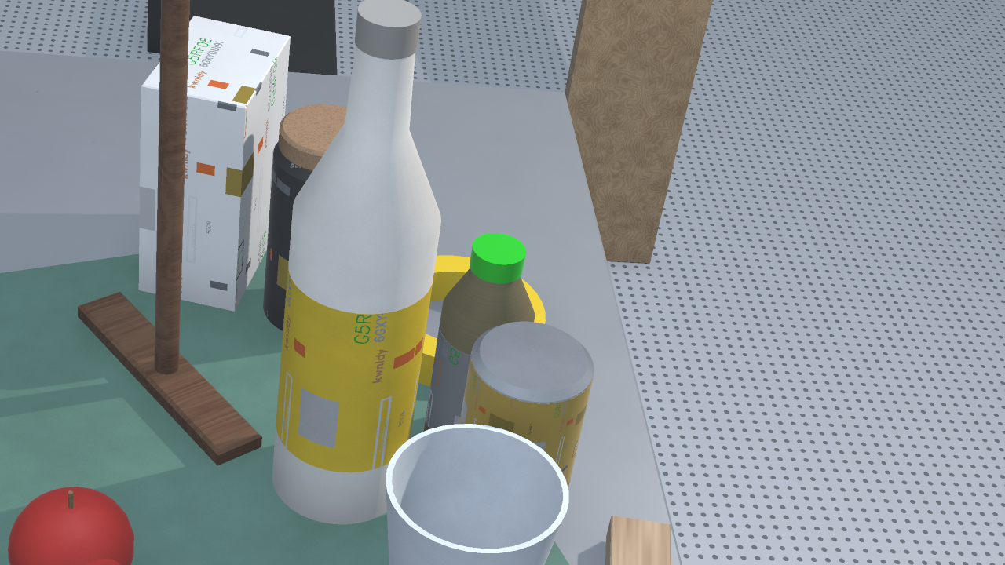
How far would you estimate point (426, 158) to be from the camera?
1.237 metres

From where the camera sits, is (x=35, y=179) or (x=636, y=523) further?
(x=35, y=179)

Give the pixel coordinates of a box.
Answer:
[218,159]

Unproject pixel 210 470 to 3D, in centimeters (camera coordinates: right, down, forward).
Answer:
(-16.7, 10.8, 93.5)

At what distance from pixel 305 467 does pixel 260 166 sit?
0.229 m

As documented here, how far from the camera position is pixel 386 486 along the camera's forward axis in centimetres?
79.2

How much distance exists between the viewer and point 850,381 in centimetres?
250.4

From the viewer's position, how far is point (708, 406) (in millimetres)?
2408

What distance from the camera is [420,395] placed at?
101.4 centimetres

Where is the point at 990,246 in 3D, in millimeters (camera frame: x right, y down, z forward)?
(858, -64, 2875)

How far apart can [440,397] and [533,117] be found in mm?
419

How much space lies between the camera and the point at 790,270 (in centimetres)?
272.6

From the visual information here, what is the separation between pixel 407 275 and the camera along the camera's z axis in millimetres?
822

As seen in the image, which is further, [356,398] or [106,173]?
[106,173]

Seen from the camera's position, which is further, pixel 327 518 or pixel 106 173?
pixel 106 173

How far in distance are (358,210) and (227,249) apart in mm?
247

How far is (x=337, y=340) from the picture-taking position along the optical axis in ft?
2.749

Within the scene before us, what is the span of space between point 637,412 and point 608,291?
0.126 meters
